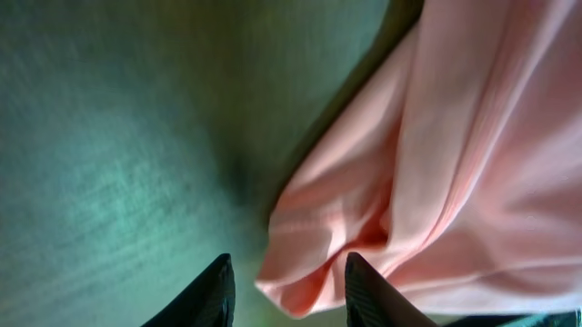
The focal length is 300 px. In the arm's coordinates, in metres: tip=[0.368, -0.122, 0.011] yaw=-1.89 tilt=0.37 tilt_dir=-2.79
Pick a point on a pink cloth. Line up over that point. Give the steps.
Pink cloth: at (435, 185)
Spot straight below the gripper: (279, 227)
Error right in the image ≈ 0.054 m
Error up in the image ≈ 0.016 m
Image right, in the arm's axes = (cos(yaw), sin(yaw)) = (cos(-1.89), sin(-1.89)) = (-0.314, -0.949)
Image up, in the arm's axes = (-sin(yaw), cos(yaw)) = (0.949, -0.314)
Move = error right × image right + error up × image up = 0.054 × (-0.314, -0.949) + 0.016 × (0.949, -0.314) = (-0.002, -0.056) m
Target = tip + move = (0.368, -0.122) + (-0.002, -0.056) = (0.366, -0.178) m
Distance to move = √((-0.002)² + (-0.056)²) = 0.056 m
Already lined up (within 0.02 m)? 0.056 ≥ 0.02, so no
